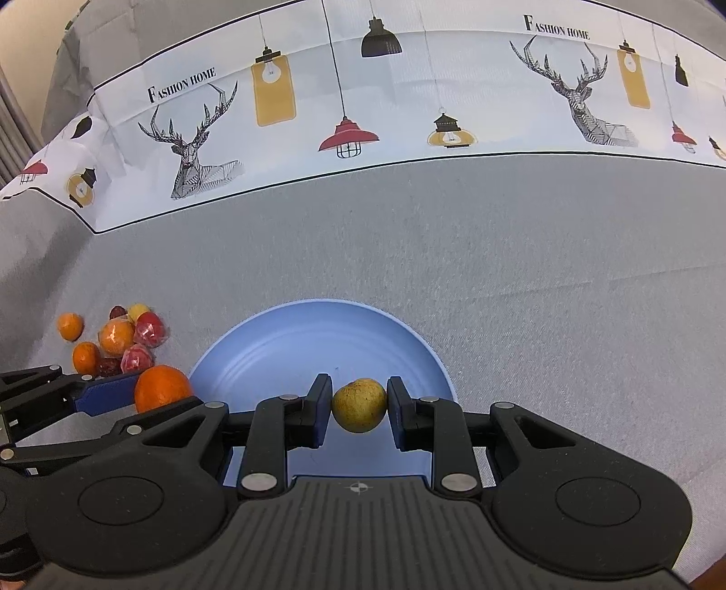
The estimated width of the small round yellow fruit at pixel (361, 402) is 0.9 inches.
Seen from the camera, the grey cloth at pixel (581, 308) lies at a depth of 9.4 inches.
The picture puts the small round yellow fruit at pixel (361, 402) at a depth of 5.0 inches.
